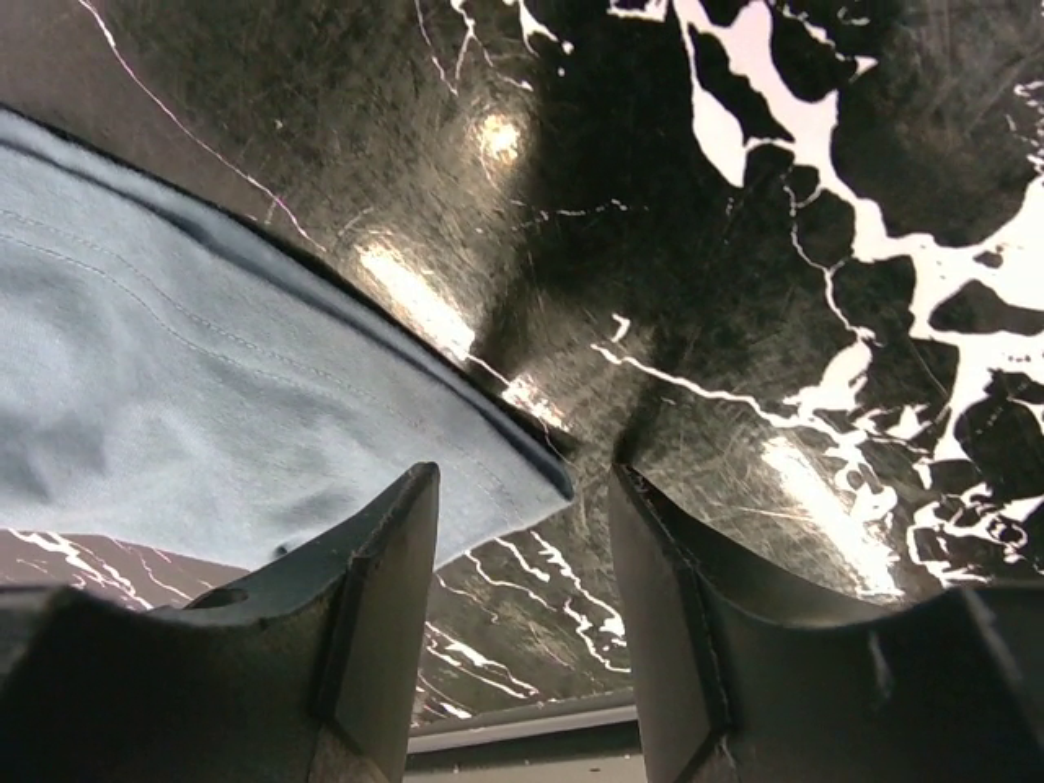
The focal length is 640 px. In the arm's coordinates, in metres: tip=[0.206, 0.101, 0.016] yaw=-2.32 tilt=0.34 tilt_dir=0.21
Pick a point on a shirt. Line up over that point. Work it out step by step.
Shirt: pixel (539, 473)
Where the gripper would land: (528, 462)
Offset right in the image ≈ 0.002 m
Offset up in the image ≈ -0.004 m
Image right, in the arm's axes = (cos(yaw), sin(yaw)) = (cos(-2.32), sin(-2.32)) = (-0.681, -0.732)
Image up, in the arm's axes = (-sin(yaw), cos(yaw)) = (0.732, -0.681)
Move = offset right × image right + offset up × image up = 0.002 × (-0.681, -0.732) + (-0.004) × (0.732, -0.681) = (-0.004, 0.001) m
New position = tip + move = (0.206, 0.101) + (-0.004, 0.001) = (0.202, 0.102) m
Length of the move = √((-0.004)² + 0.001²) = 0.004 m
Already lined up (within 0.02 m)? 0.004 < 0.02, so yes
